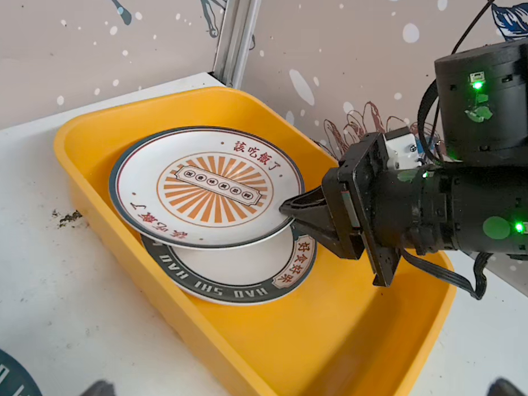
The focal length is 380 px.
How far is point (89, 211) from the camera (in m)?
0.32
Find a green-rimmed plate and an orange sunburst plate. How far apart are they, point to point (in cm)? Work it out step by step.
Green-rimmed plate: at (233, 276), depth ≈ 35.8 cm
Orange sunburst plate: at (205, 196), depth ≈ 37.3 cm
Gap in the image plane ≈ 7.7 cm
Depth gap = 37.3 − 35.8 = 1.5 cm
Total distance = √(gap in the image plane² + depth gap²) = √(7.7² + 1.5²) = 7.8 cm
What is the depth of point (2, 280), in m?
0.30
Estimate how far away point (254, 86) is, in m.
0.70
